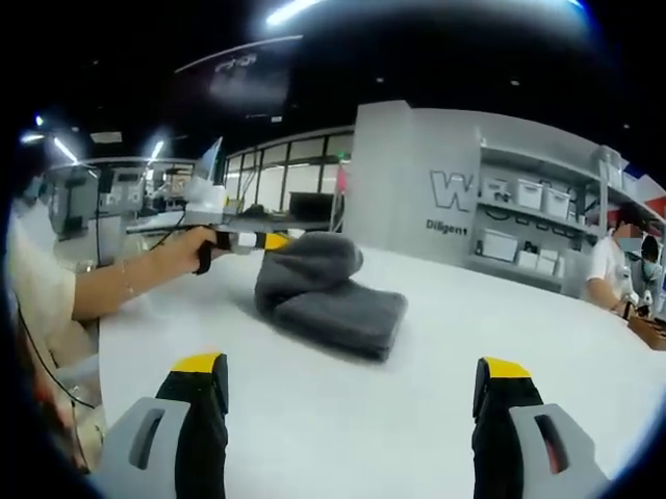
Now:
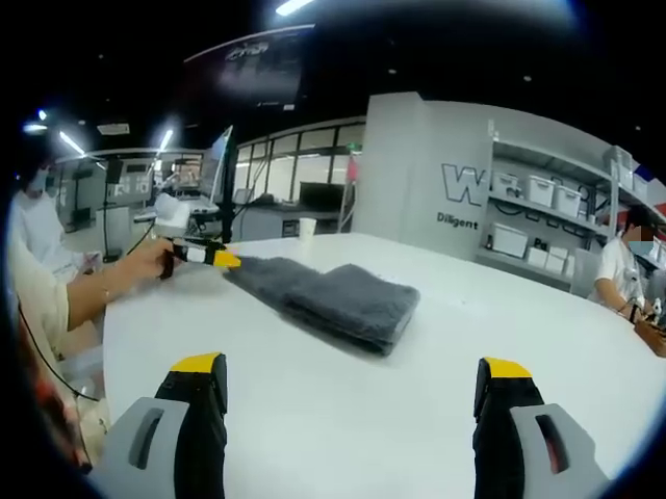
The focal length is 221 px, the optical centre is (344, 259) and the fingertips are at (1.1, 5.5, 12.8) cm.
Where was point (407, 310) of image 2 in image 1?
[397, 316]
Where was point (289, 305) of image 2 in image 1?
[283, 315]
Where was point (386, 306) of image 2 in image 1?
[378, 313]
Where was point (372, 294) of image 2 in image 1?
[362, 302]
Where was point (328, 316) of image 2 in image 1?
[321, 325]
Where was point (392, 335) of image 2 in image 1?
[388, 341]
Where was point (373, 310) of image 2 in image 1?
[365, 317]
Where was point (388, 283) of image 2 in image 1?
[378, 290]
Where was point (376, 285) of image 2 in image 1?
[366, 293]
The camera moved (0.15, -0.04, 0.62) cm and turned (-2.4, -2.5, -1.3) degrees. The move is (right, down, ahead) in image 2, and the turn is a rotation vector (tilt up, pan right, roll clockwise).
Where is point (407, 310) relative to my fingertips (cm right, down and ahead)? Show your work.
In image 1: (397, 316)
Lens distortion: small
Corrected for the turn = (397, 316) rotated by (2.4, 2.5, 1.3) degrees = (406, 308)
Parallax in y = 308 - 310 = -2 px, too small to triangulate
Depth ≈ 28.1 cm
Right of the camera ≈ 8.4 cm
Down from the camera ≈ 6.8 cm
Offset = (right, down, depth) - fingertips = (8.4, 6.8, 28.1) - (1.1, 5.5, 12.8) = (7.3, 1.3, 15.3) cm
If I closed now, would that point be between the fingertips? no
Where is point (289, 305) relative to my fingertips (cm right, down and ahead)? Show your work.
In image 1: (283, 315)
Lens distortion: small
Corrected for the turn = (283, 315) rotated by (2.4, 2.5, 1.3) degrees = (293, 303)
Parallax in x = 293 - 289 = 4 px, too small to triangulate
Depth ≈ 31.6 cm
Right of the camera ≈ -8.1 cm
Down from the camera ≈ 6.7 cm
Offset = (right, down, depth) - fingertips = (-8.1, 6.7, 31.6) - (1.1, 5.5, 12.8) = (-9.2, 1.2, 18.8) cm
If I closed now, would that point be between the fingertips? no
